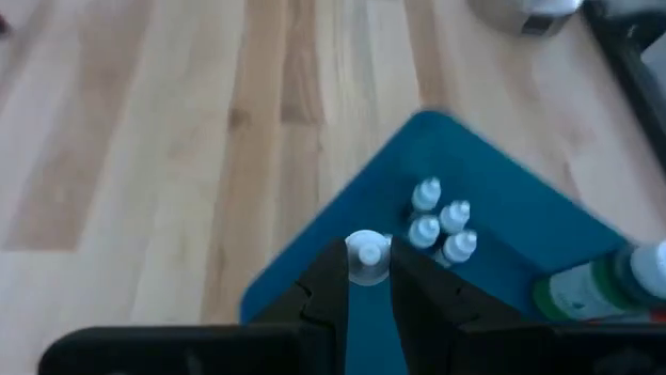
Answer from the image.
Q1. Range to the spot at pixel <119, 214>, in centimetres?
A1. Approximately 24.7 centimetres.

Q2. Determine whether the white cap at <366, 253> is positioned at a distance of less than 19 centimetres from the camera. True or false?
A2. true

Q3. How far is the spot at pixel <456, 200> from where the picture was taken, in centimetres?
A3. The spot at pixel <456, 200> sits about 27.9 centimetres away.

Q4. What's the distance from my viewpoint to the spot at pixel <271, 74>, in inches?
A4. Around 12.7 inches.

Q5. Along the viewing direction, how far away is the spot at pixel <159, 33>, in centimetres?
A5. Looks like 33.0 centimetres.

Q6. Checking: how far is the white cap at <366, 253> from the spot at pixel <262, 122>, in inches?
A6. roughly 8.7 inches

